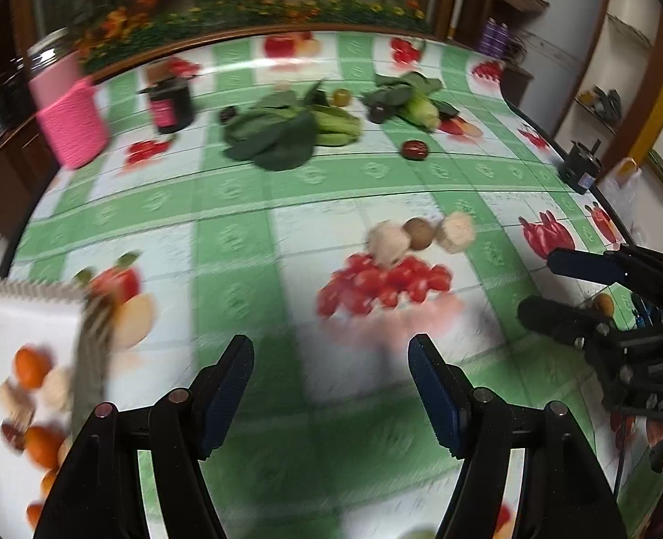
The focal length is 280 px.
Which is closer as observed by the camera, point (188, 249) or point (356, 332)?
point (356, 332)

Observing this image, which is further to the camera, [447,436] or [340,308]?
[340,308]

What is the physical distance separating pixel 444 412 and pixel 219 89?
452mm

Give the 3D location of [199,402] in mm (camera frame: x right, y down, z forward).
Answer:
(-39, 40, 71)

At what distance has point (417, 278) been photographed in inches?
7.20

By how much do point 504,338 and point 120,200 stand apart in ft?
1.110

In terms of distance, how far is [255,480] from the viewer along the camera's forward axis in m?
0.110

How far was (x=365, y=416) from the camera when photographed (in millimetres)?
135

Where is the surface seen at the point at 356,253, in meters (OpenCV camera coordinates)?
(0.017, -0.011, 0.190)

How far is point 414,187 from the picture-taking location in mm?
235

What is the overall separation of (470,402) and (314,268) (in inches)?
5.12

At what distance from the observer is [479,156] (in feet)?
0.935

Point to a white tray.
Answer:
(6,322)

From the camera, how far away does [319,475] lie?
0.378ft

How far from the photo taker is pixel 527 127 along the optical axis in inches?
15.07

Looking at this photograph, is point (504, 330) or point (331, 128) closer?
point (504, 330)

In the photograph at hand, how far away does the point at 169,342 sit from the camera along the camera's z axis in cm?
14.5

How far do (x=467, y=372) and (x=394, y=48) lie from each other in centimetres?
48.3
